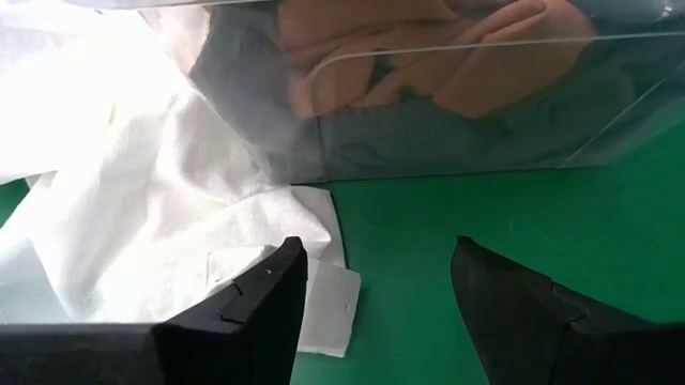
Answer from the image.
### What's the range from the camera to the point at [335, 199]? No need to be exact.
22 cm

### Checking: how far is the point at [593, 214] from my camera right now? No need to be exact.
21 cm

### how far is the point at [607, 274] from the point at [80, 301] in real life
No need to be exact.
30 cm

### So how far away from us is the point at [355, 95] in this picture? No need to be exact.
14 cm

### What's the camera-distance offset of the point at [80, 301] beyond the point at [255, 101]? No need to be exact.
5 cm

